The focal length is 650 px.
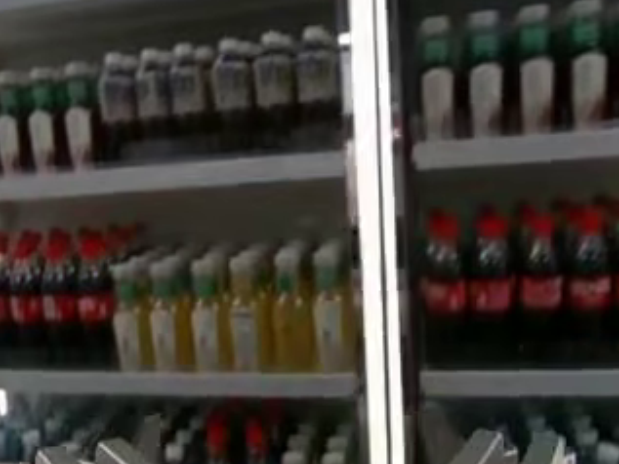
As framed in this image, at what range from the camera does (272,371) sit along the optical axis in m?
1.095

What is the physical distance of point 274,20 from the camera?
1.327 m

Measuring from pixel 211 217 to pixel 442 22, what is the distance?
62.7cm

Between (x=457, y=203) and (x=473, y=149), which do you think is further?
(x=457, y=203)

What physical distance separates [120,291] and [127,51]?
0.595 metres

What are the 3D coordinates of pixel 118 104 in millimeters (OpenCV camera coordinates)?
(-339, -224, 1146)

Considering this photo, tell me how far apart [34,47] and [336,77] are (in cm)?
82.5

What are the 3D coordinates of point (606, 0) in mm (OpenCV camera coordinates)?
(545, -424, 1254)

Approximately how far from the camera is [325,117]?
3.596 feet

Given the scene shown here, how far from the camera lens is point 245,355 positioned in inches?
42.93

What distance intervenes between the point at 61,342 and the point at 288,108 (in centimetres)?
58.9

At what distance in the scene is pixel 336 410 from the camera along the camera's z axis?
1249 mm

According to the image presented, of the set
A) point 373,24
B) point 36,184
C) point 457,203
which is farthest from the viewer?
point 457,203

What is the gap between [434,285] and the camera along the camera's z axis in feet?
3.340

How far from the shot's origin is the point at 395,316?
92.5 centimetres

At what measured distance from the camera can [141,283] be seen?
1144mm

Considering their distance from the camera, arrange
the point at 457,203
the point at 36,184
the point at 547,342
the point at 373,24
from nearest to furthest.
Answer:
the point at 373,24 → the point at 547,342 → the point at 36,184 → the point at 457,203

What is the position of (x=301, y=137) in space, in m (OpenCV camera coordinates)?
(-0.015, -0.158, 1.108)

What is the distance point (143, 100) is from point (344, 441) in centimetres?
69.4

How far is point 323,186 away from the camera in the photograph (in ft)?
4.475

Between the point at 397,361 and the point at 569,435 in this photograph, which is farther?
the point at 569,435

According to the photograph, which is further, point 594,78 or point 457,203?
point 457,203

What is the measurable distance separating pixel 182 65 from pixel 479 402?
31.93 inches
